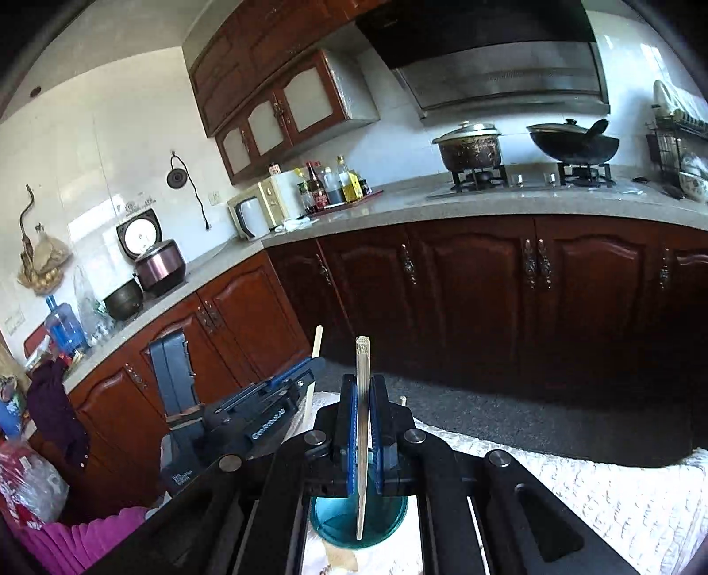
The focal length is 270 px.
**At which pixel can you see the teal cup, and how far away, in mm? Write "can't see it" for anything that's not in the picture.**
(380, 524), 234 mm

